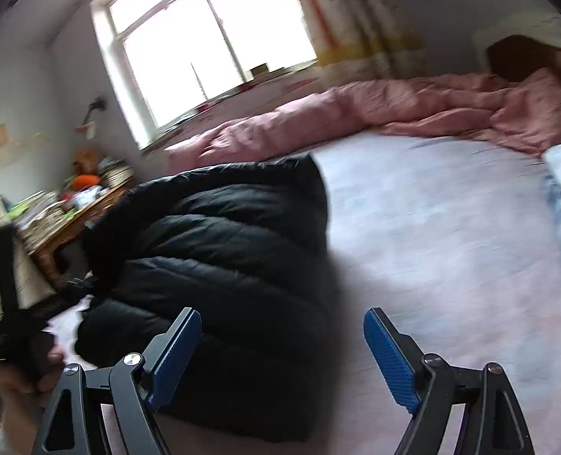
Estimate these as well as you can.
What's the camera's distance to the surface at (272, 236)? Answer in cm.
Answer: 18 cm
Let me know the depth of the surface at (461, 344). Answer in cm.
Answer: 14 cm
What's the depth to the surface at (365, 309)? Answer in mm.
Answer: 216 mm
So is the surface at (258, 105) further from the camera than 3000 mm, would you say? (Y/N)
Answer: N
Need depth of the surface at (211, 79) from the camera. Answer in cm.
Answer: 128 cm
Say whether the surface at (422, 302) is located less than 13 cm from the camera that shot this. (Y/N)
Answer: N
